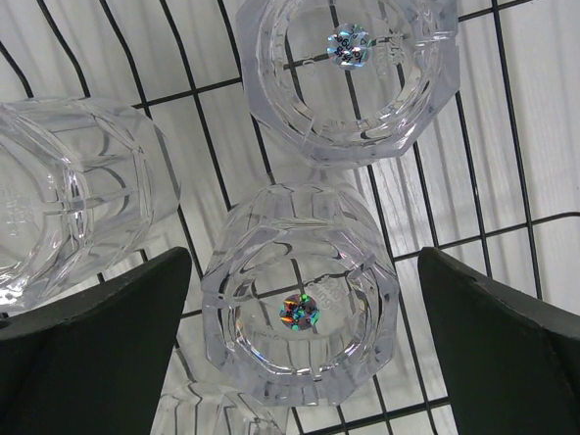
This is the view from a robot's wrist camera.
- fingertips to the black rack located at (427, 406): 7.0 inches
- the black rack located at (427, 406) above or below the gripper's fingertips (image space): below
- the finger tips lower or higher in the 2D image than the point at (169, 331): higher
